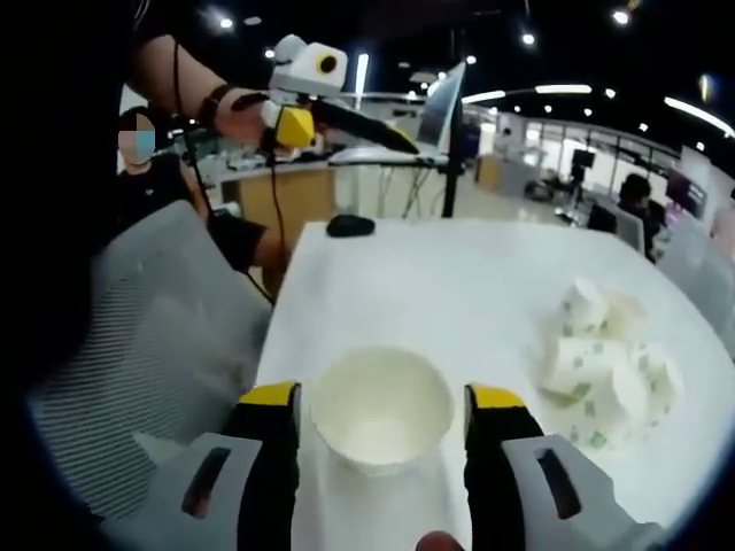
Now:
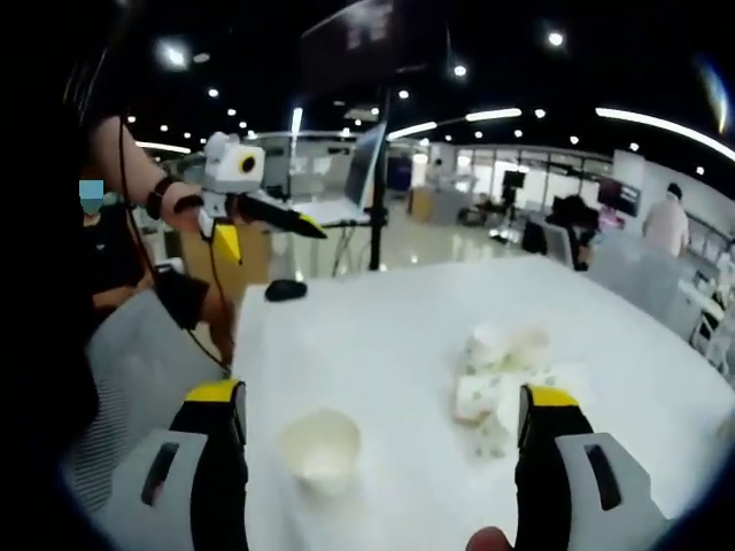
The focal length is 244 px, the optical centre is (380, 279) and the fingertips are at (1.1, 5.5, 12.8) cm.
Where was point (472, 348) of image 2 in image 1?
[573, 303]
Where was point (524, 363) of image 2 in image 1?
[621, 333]
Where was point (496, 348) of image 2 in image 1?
[598, 308]
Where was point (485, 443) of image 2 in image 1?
[584, 425]
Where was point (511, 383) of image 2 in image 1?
[617, 353]
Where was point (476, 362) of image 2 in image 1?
[575, 321]
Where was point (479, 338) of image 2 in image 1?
[582, 292]
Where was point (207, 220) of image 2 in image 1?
[273, 109]
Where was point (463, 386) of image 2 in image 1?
[562, 348]
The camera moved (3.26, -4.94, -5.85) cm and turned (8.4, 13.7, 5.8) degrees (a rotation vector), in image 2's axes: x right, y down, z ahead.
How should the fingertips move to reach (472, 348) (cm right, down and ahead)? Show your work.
Same point in image 1: (573, 303)
Lens distortion: too large to triangulate
Estimated depth ≈ 28.9 cm
Right of the camera ≈ 11.9 cm
Down from the camera ≈ 8.9 cm
From the fingertips = (right, down, depth) - fingertips = (11.9, 8.9, 28.9) - (1.1, 5.5, 12.8) = (10.8, 3.4, 16.1) cm
Would the fingertips close on that exact spot? no
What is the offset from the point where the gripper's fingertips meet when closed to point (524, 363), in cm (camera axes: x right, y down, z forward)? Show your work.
Same point in image 1: (621, 333)
Lens distortion: too large to triangulate
Estimated depth ≈ 26.6 cm
Right of the camera ≈ 18.9 cm
Down from the camera ≈ 11.0 cm
From the fingertips = (right, down, depth) - fingertips = (18.9, 11.0, 26.6) - (1.1, 5.5, 12.8) = (17.8, 5.5, 13.8) cm
Would the fingertips close on that exact spot? no
